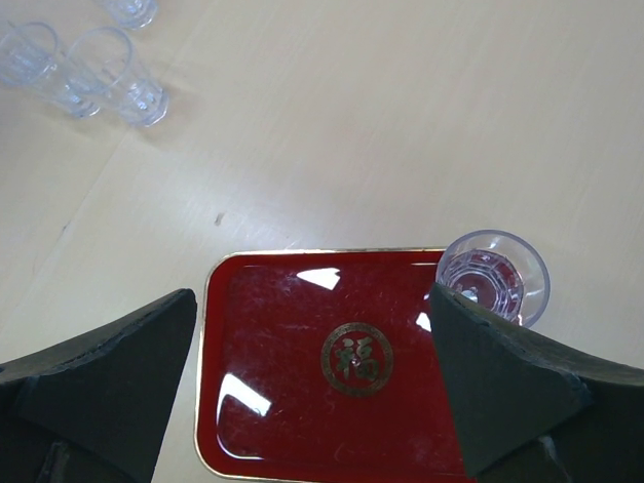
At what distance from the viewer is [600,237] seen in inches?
11.68

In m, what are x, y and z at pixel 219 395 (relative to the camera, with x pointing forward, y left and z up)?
(0.318, 0.081, -0.121)

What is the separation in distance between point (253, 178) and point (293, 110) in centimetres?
7.3

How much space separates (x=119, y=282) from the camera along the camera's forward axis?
0.36 meters

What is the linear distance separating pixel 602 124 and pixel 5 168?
0.56 m

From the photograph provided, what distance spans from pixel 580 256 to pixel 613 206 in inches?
1.83

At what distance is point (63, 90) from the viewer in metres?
0.43

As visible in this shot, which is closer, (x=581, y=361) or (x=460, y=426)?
(x=581, y=361)

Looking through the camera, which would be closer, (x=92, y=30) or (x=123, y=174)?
(x=123, y=174)

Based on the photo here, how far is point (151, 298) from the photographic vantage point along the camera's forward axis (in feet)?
1.16

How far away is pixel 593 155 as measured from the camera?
1.020 feet

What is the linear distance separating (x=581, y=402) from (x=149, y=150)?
1.328 ft

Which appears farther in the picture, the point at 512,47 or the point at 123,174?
the point at 123,174

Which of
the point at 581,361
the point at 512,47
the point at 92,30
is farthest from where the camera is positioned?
the point at 92,30

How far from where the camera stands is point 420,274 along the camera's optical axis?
31.3 cm

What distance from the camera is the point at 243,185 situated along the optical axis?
362mm

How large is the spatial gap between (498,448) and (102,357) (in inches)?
3.55

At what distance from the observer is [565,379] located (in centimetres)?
6.5

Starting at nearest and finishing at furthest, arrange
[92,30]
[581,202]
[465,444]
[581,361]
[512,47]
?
[581,361] → [465,444] → [581,202] → [512,47] → [92,30]

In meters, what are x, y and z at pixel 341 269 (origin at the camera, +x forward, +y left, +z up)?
(0.325, -0.016, -0.022)

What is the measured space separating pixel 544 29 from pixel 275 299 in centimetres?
32.3

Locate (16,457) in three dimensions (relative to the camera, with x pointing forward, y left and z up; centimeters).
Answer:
(6.5, 4.9, -3.5)

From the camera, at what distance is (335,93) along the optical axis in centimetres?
36.6
